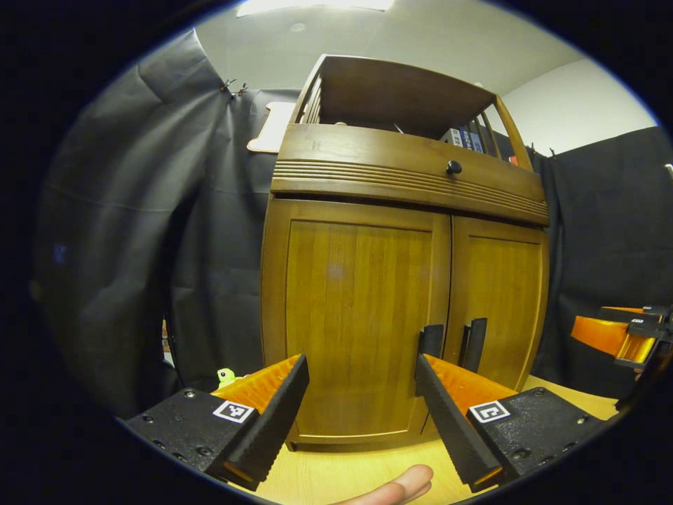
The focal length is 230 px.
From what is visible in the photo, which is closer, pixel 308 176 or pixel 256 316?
pixel 308 176

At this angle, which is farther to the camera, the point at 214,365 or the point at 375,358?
the point at 214,365

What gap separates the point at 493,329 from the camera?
0.30 metres

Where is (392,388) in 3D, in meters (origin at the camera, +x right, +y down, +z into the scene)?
(0.081, 0.244, 0.283)

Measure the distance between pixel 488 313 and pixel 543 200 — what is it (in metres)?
0.33

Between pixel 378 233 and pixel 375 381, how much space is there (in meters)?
0.25

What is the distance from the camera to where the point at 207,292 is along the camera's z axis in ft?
2.19

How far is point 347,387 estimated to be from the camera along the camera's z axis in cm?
28.1

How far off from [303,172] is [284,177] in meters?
0.03

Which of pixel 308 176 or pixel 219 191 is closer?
pixel 308 176

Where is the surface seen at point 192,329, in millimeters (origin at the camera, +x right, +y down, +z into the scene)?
(-506, 290, 615)

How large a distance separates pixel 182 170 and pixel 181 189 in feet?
0.27

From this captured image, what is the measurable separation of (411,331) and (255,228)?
63.5cm

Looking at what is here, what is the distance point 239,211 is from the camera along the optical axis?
73.4 cm

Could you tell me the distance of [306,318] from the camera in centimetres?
28.7

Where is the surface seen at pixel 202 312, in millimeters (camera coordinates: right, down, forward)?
(-467, 226, 645)

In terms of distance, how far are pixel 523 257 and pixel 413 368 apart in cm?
30.9

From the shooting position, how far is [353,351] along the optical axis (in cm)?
28.8

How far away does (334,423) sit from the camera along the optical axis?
0.897 ft

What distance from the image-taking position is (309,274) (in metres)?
0.29

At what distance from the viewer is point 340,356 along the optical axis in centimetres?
28.6
